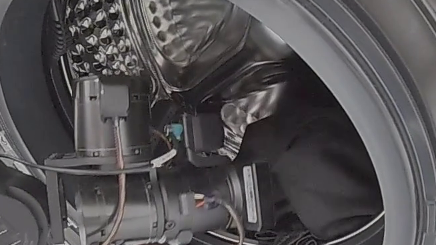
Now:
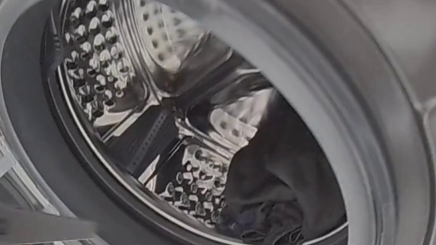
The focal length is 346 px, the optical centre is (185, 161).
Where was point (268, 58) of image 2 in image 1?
[299, 31]
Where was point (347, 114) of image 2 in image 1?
[389, 97]
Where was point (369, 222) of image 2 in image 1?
[409, 219]
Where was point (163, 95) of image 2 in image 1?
[171, 89]
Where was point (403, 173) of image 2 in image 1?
out of view
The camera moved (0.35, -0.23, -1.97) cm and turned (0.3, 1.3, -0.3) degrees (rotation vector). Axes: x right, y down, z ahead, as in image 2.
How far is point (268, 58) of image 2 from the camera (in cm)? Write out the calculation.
Same point in image 1: (299, 31)
Lens distortion: too large to triangulate
Depth: about 12.5 cm
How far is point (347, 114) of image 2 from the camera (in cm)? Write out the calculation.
Same point in image 1: (389, 97)
Lens distortion: too large to triangulate
Depth: about 12.5 cm
